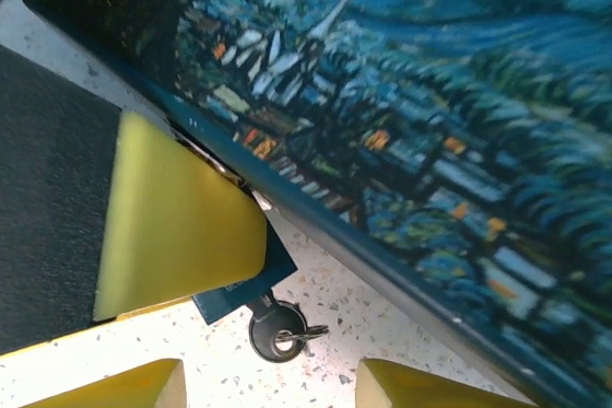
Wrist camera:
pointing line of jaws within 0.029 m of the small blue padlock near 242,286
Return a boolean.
True
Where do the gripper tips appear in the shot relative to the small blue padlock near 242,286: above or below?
Below
